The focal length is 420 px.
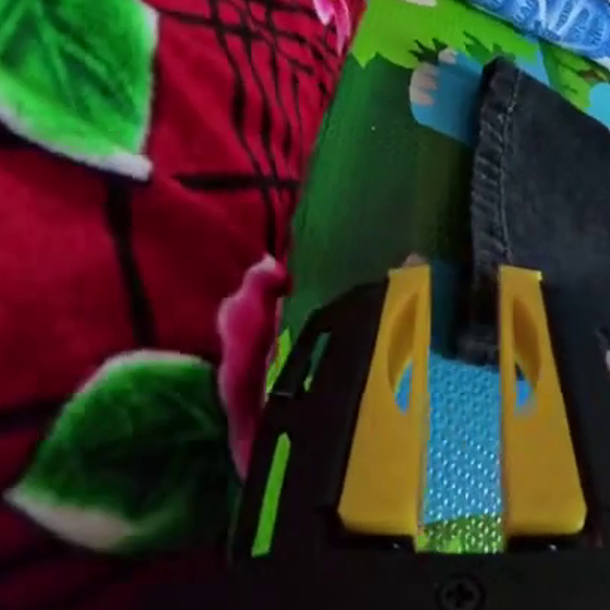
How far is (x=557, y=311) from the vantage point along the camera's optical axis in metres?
0.087

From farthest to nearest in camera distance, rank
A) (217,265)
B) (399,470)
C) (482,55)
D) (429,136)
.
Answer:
(482,55) > (429,136) > (217,265) > (399,470)

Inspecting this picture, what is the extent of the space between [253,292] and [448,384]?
16.1 centimetres

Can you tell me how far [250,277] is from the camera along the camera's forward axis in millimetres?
168

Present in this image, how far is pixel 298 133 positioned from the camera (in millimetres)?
214

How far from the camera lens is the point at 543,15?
1.424 ft

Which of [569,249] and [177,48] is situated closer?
[177,48]

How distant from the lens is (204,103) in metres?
0.155

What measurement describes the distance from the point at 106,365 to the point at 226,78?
121 millimetres

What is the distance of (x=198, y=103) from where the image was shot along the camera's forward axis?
15.3 centimetres

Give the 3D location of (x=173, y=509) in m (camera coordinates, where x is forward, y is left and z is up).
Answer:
(0.126, 0.045, -0.062)

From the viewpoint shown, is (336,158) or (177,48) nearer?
(177,48)

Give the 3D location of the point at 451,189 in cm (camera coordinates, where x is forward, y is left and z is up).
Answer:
(33.2, -12.0, 9.8)

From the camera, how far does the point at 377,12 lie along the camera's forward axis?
0.416 m

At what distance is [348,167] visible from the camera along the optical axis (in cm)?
31.9

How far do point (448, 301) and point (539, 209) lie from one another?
0.142 metres

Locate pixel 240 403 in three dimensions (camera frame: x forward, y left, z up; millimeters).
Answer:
(159, 25, -36)

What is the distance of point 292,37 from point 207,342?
0.177 m

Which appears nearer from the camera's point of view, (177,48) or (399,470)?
(399,470)

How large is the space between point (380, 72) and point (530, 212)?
0.668 feet

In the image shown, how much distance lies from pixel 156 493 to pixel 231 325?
63 mm

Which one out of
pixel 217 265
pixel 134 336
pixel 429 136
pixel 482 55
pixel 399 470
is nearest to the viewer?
pixel 399 470

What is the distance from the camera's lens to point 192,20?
0.500 feet
